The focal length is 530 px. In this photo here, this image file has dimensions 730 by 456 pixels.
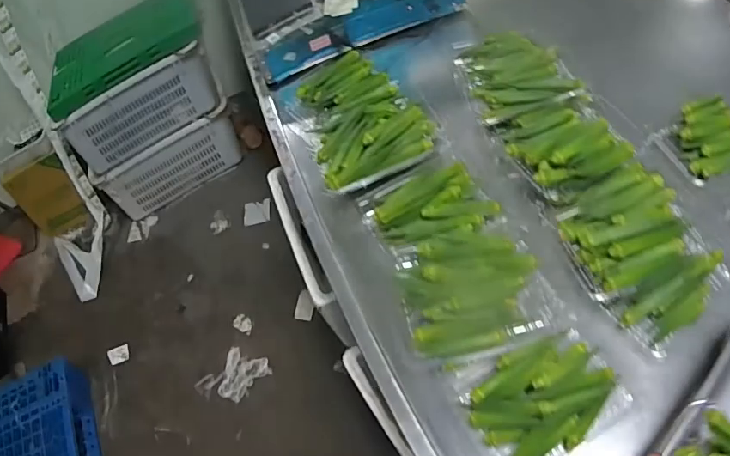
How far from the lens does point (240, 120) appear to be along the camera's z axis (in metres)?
2.020

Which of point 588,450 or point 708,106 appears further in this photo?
point 708,106

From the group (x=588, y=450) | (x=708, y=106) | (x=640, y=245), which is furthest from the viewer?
(x=708, y=106)

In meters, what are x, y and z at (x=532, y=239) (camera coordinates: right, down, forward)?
(0.212, 0.015, 0.651)

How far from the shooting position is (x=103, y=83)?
1.471 meters

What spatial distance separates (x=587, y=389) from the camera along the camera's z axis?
51.8 centimetres

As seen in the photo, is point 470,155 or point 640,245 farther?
point 470,155

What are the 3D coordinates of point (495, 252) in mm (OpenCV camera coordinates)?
(146, 28, 581)

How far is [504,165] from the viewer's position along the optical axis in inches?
30.07

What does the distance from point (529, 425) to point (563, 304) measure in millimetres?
161

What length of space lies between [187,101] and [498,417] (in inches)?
58.68

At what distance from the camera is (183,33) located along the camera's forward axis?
1.701 metres

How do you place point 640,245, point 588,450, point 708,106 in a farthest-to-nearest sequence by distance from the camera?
point 708,106
point 640,245
point 588,450

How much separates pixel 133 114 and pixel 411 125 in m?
1.228

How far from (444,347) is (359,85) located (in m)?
0.489

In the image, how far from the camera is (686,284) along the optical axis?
541 millimetres

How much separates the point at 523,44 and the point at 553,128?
209 mm

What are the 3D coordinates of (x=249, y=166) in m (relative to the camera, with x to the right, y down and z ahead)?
(-0.443, -0.224, 1.958)

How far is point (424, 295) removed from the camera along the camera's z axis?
0.593m

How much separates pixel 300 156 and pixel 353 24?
0.929ft

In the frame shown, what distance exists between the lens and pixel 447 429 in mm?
552

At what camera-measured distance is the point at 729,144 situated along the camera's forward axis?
0.651 m
